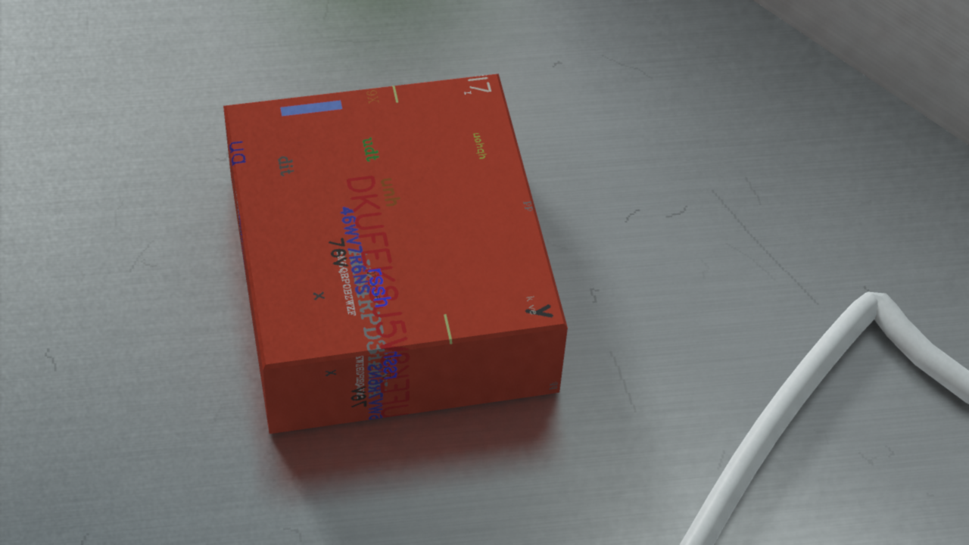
In the real scene, the box at 391,253 and the point at 633,314 are separated by 6.7 centimeters, point to point.
In the real scene, the point at 216,7 and the point at 265,225 are separated by 10.8 centimeters, point to point.
In the real scene, the point at 128,393 and the point at 808,374 are separated by 16.5 centimeters, point to point.
In the real scene, the point at 443,366 and the point at 404,138 are separated by 6.4 centimeters, point to point.
The z-distance from the camera to the box at 391,253 is 44.8 centimeters.
Depth comparison of the point at 808,374 and the point at 216,7: the farther is the point at 216,7.
The depth of the point at 265,225 is 45.2 centimeters.
The point at 443,366 is at a depth of 44.1 centimeters.
